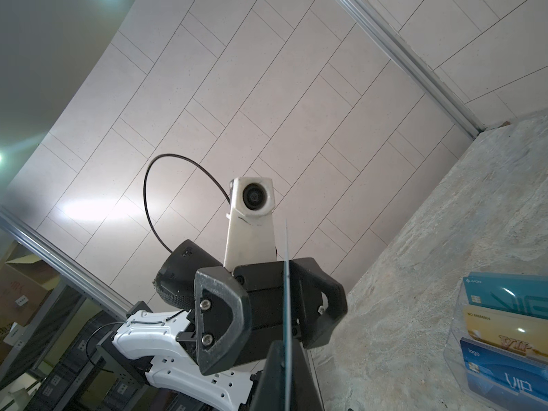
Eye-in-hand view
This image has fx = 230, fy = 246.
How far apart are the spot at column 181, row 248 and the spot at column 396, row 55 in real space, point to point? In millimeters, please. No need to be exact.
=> 715 mm.
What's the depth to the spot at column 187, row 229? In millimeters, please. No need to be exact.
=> 700 mm.
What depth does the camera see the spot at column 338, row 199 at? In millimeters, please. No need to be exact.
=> 687 mm.
